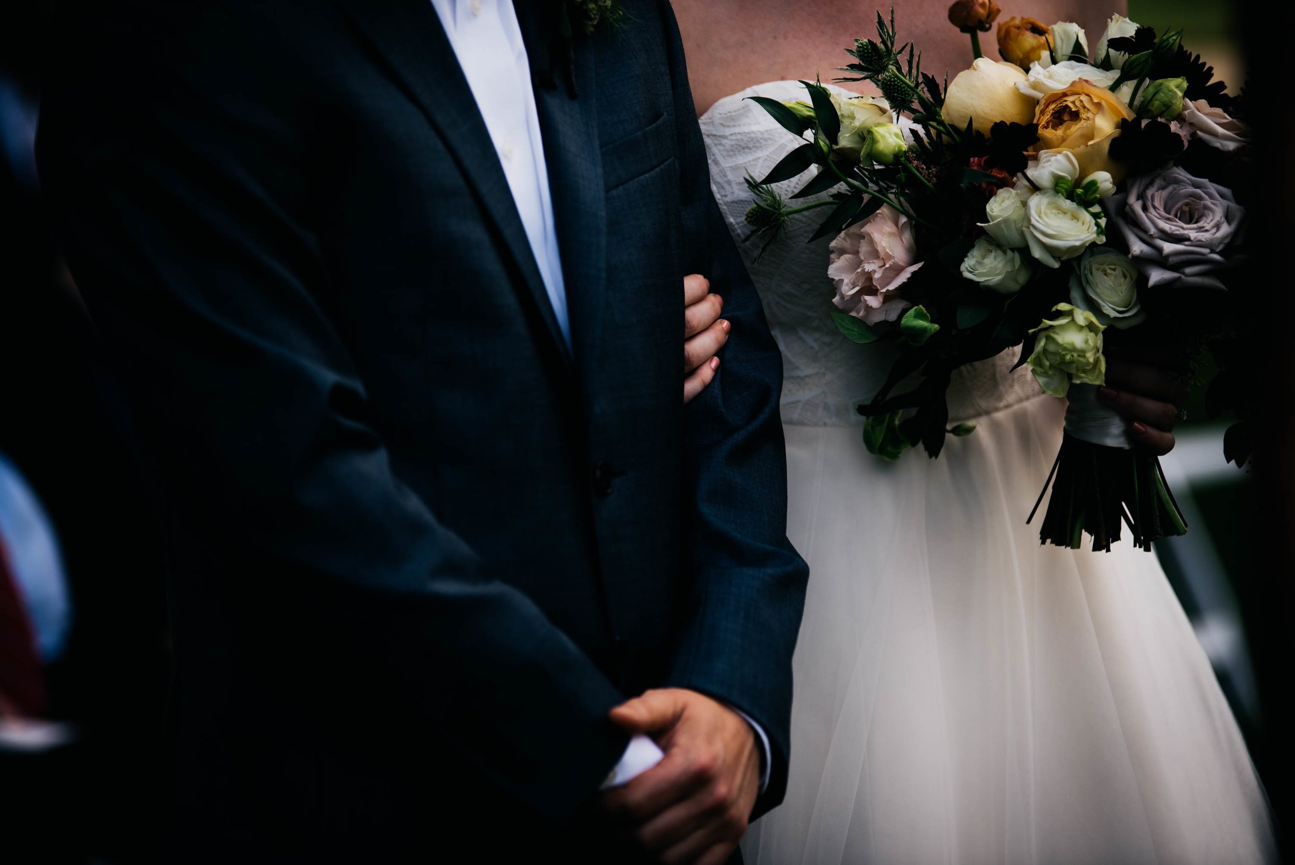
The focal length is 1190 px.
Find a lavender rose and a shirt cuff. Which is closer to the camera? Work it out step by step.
Lavender rose: at (1176, 227), depth ~ 84.4 cm
Shirt cuff: at (763, 749), depth ~ 74.7 cm
Compare the depths: 74.7 < 84.4
Closer: shirt cuff
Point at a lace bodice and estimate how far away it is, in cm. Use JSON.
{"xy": [809, 286], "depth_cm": 101.1}
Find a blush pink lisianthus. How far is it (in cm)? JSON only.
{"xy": [873, 266], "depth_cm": 90.5}
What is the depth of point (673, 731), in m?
0.702
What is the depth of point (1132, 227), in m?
0.871
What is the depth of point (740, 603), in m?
0.766
